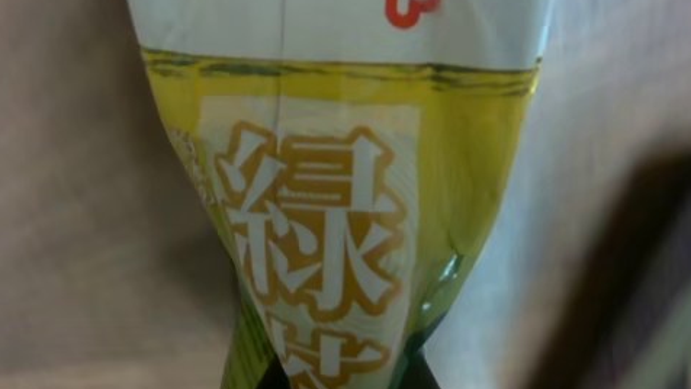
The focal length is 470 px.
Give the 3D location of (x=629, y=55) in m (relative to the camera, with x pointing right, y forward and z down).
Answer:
(0.057, 0.094, -0.028)

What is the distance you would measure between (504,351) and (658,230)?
52 mm

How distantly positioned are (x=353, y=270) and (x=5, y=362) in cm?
16.6

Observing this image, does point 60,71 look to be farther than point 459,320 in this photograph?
No

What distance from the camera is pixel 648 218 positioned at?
0.111 metres

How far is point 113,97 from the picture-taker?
0.110 m

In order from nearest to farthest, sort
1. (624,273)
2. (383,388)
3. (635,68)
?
(383,388) → (635,68) → (624,273)

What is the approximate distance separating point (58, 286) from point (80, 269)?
1.2 centimetres

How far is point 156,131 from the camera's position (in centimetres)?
11.3

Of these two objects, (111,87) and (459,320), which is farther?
(459,320)

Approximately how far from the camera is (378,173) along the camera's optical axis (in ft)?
0.197

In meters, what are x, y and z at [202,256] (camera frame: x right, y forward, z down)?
(-0.040, 0.130, 0.017)

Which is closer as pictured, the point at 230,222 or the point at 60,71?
the point at 230,222

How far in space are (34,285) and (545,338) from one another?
0.503ft

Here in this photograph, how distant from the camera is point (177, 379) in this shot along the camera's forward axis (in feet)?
0.517

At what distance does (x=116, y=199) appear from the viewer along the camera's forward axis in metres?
0.124

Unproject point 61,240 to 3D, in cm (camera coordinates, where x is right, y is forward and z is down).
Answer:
(-8.2, 13.3, 1.3)

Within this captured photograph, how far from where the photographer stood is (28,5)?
0.332ft

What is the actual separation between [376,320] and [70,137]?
3.76 inches

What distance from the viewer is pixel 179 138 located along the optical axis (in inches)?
2.67

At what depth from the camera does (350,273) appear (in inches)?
2.43

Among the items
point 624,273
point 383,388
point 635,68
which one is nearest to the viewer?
point 383,388

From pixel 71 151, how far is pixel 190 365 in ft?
0.255
